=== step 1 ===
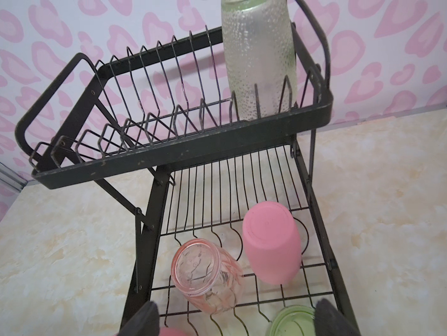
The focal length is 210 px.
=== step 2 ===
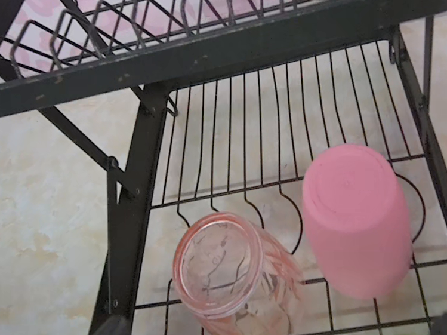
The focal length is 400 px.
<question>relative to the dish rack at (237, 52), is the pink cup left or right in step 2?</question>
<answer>right</answer>
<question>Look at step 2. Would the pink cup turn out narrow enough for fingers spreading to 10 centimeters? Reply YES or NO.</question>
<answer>YES.</answer>
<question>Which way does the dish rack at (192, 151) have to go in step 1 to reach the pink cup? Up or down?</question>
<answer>down</answer>
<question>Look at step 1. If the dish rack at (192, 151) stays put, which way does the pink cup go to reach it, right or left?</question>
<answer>left</answer>
